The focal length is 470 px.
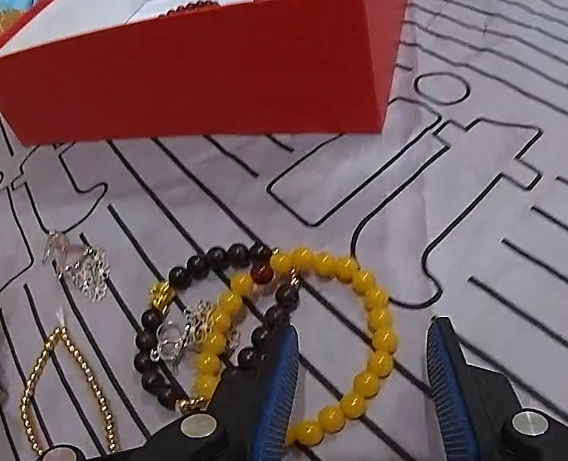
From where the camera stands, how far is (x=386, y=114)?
197 millimetres

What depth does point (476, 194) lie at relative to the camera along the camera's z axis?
161 millimetres

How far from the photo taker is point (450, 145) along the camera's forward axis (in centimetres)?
17.8

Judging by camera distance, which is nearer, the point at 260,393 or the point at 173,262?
the point at 260,393

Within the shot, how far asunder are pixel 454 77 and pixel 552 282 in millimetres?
114

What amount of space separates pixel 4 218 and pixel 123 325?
0.386 feet

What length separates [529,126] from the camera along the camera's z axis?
0.174 meters

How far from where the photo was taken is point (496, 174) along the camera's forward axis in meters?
0.164

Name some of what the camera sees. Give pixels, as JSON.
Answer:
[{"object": "yellow bead bracelet", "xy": [359, 340]}, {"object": "dark bead bracelet", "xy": [206, 286]}]

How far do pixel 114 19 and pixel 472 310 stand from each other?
335 mm

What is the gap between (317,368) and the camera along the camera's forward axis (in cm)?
14.1

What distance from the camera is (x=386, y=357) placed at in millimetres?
132

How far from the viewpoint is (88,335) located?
0.170m

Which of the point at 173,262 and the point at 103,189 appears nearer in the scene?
the point at 173,262

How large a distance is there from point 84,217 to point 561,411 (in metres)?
0.206

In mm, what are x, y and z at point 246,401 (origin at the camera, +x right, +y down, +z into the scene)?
(-8, 34, 91)

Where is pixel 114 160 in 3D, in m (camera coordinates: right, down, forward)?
(-0.087, -0.034, 0.228)

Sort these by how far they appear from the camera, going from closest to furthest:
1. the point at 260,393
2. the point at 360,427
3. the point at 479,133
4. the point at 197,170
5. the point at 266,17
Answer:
the point at 260,393 → the point at 360,427 → the point at 266,17 → the point at 479,133 → the point at 197,170
